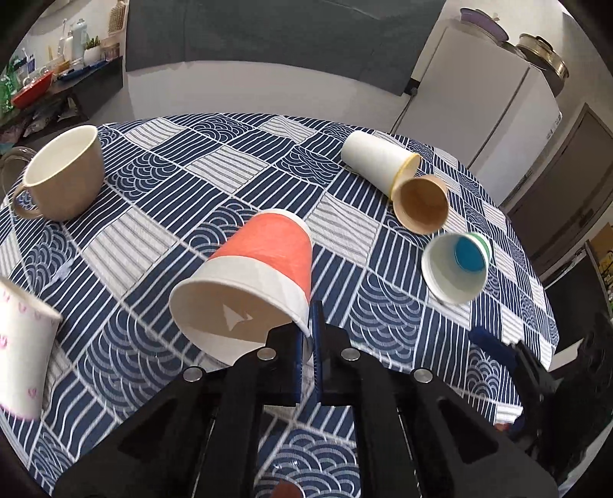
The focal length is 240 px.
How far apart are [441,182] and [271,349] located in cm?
29.9

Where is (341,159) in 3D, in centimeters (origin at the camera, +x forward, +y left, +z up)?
(33.1, -5.3, 13.5)

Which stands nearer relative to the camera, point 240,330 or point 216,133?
point 240,330

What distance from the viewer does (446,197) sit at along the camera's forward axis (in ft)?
0.745

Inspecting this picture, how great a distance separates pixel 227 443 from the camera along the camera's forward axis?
0.040 meters

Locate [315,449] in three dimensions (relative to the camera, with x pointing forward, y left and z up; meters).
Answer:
(0.117, -0.007, -0.136)

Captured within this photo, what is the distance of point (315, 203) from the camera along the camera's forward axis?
25.4 centimetres

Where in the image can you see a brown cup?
[422,207]

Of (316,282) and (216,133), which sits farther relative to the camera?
(216,133)

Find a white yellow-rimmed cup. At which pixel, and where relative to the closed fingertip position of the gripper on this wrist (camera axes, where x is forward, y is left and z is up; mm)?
(379, 161), offset (135, -91, 142)

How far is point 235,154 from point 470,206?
440mm

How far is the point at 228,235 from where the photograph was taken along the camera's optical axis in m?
0.201

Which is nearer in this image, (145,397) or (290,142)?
(145,397)

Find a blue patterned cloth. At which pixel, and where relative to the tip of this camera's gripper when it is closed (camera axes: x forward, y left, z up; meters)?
(215,169), offset (0.116, 0.104, 0.127)

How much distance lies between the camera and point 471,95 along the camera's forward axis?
601mm

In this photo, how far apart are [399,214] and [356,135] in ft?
0.394

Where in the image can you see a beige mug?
(65, 176)

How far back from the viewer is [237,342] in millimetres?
129

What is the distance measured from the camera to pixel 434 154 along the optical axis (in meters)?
0.481

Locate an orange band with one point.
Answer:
[271,241]

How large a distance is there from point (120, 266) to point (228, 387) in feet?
0.528

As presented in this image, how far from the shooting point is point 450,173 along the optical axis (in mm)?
460
